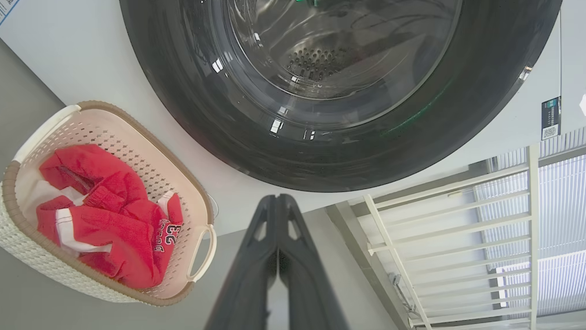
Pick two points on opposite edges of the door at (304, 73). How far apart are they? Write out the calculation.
Physical span ≈ 45.0 cm
Opposite edges: (144, 73), (530, 73)
Span in pixels = 530 - 144 = 386 px
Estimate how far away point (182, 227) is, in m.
0.51
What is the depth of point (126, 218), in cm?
39.3
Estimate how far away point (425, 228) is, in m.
1.32
